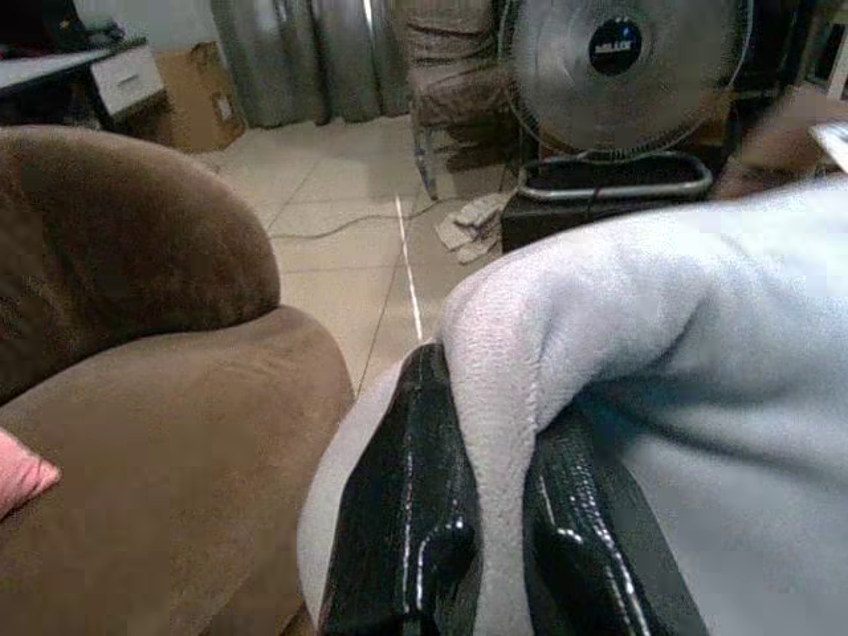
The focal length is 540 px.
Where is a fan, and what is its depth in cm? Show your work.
Location: (616, 78)
Opposite edges: (509, 100), (718, 100)
Apparent size = 718 - 509 = 209 px
True size ~ 39.6 cm
Depth = focal length * true size / apparent size = 540 * 39.6 / 209 = 102.3 cm
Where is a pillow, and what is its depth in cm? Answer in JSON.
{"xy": [28, 476], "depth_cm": 57.1}
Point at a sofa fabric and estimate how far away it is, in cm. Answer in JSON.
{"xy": [187, 440], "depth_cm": 63.0}
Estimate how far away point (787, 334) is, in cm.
8.7
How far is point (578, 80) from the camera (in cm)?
103.4
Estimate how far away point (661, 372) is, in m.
0.085
